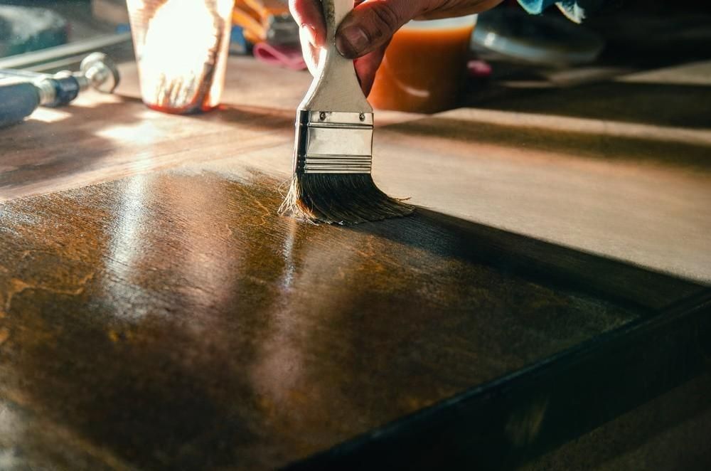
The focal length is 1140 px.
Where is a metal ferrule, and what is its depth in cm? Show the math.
Position in the image: (333, 142)
Edge pixels: (296, 142), (372, 143)
Span in the image = sqrt((372 - 296)**2 + (143 - 142)**2) = 76 px
Real span ~ 4.8 cm
Depth = focal length * real span / span in the image = 1140 * 4.8 / 76 = 72.0 cm
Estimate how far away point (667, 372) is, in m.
0.65
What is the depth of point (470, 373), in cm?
58.0
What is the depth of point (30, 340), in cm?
58.4
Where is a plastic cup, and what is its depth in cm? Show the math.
Position in the image: (424, 66)
Edge pixels: (382, 109), (475, 15)
Span in the image = sqrt((475 - 382)**2 + (109 - 15)**2) = 132 px
Real span ~ 11.5 cm
Depth = focal length * real span / span in the image = 1140 * 11.5 / 132 = 99.3 cm
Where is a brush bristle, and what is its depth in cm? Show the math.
Position in the image: (340, 199)
Edge pixels: (287, 195), (414, 209)
Span in the image = sqrt((414 - 287)**2 + (209 - 195)**2) = 128 px
Real span ~ 8.2 cm
Depth = focal length * real span / span in the image = 1140 * 8.2 / 128 = 73.0 cm
